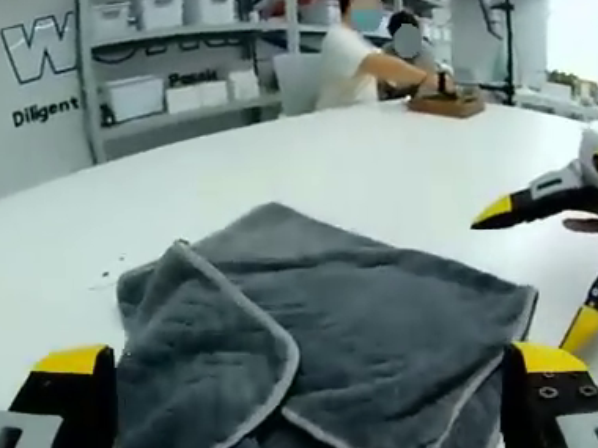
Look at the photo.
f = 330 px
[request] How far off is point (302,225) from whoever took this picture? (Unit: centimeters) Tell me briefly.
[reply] Looking through the camera, point (302,225) is about 40.2 centimeters away.
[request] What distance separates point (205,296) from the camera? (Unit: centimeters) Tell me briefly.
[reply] The z-distance from the camera to point (205,296) is 23.7 centimeters.
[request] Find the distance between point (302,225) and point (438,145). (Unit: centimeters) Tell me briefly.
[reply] The distance from point (302,225) to point (438,145) is 52.3 centimeters.
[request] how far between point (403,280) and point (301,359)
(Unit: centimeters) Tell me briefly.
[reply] distance from point (403,280) to point (301,359) is roughly 12.5 centimeters
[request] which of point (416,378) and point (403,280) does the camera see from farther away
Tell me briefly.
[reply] Of point (416,378) and point (403,280), the one with the larger depth is point (403,280).
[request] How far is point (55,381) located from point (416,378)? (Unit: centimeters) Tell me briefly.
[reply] Measured point to point, point (55,381) and point (416,378) are 19.8 centimeters apart.
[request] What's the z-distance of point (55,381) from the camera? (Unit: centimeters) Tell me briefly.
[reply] In this image, the depth of point (55,381) is roughly 7.1 centimeters.
